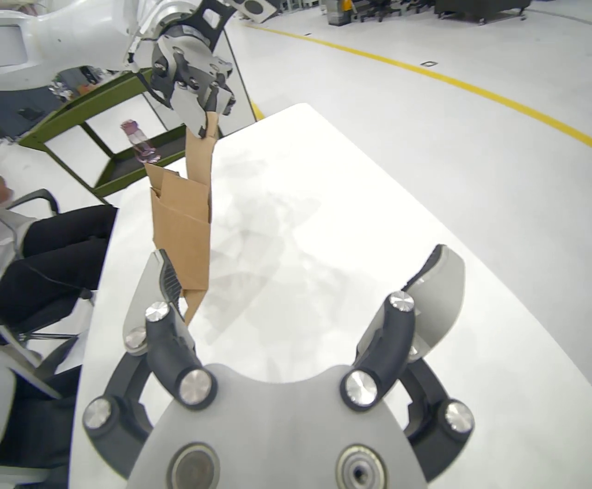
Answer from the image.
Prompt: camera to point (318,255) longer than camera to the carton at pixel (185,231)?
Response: yes

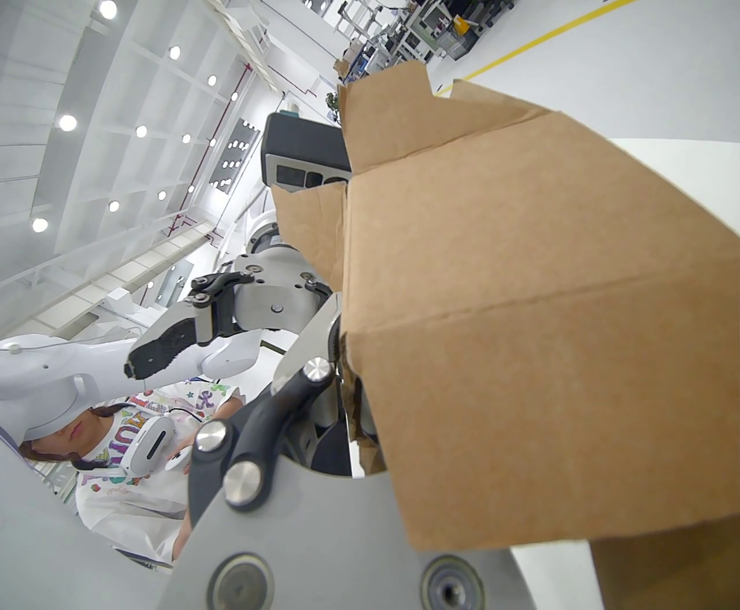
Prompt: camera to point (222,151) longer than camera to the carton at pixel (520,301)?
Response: yes

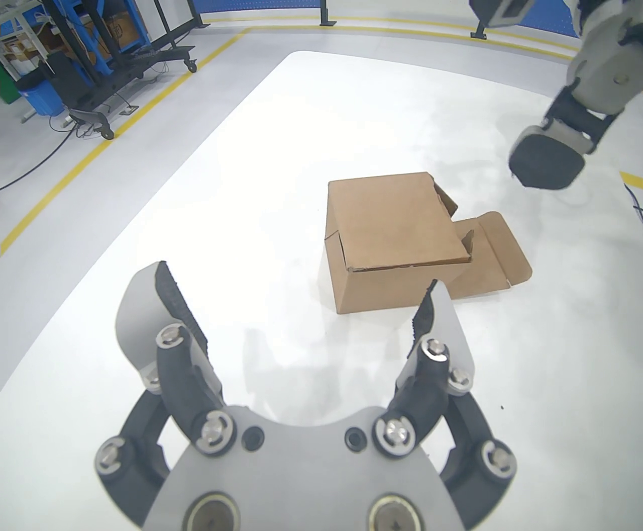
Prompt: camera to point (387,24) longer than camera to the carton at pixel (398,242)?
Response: yes

